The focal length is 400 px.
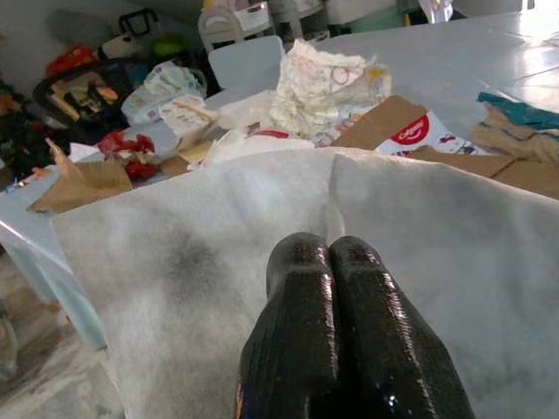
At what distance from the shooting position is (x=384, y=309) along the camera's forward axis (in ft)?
0.21

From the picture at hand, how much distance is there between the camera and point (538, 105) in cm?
34.4

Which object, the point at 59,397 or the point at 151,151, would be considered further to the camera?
the point at 59,397

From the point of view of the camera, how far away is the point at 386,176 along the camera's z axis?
0.13 metres

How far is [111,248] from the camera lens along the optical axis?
0.350ft

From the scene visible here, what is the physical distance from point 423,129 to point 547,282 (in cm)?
21.6

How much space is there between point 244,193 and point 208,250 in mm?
21

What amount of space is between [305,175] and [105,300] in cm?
6.5

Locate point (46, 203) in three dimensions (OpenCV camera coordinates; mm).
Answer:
(-237, -6, 416)

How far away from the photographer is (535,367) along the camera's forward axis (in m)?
0.10

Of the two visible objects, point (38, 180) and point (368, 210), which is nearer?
point (368, 210)

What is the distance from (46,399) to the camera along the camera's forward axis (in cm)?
117.9

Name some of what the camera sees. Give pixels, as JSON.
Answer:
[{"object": "white bag", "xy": [453, 268]}]

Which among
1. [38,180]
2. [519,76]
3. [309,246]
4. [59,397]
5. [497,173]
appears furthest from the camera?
[59,397]

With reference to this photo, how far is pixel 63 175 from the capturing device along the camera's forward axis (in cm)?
42.2

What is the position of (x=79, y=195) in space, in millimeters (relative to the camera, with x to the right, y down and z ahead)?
(-201, -14, 409)

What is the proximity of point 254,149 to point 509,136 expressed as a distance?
7.55 inches

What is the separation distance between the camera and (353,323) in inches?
2.51
